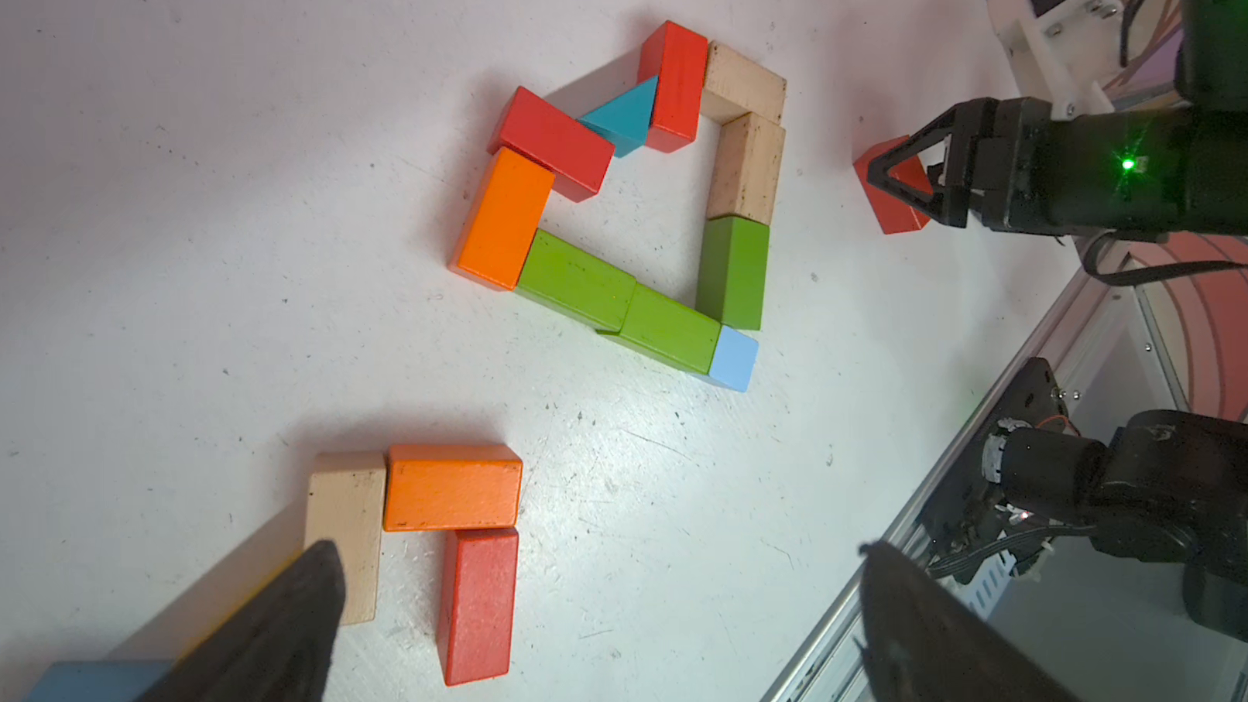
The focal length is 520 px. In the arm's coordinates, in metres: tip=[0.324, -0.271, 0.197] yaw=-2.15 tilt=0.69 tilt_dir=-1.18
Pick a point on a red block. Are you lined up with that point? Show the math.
Red block: at (888, 214)
Spot straight below the gripper: (438, 414)
Gap right in the picture ≈ 0.322 m
Gap up in the picture ≈ 0.118 m
Picture right, in the arm's axes = (cos(yaw), sin(yaw)) = (cos(-2.15), sin(-2.15)) = (-0.547, -0.837)
Picture up, in the arm's axes = (-sin(yaw), cos(yaw)) = (0.837, -0.547)
Move = gap right × picture right + gap up × picture up = 0.322 × (-0.547, -0.837) + 0.118 × (0.837, -0.547) = (-0.077, -0.334) m
Target = tip + move = (0.324, -0.271) + (-0.077, -0.334) = (0.247, -0.605) m
Length of the move = √((-0.077)² + (-0.334)²) = 0.343 m
Lined up (within 0.02 m)? 0.343 ≥ 0.02, so no
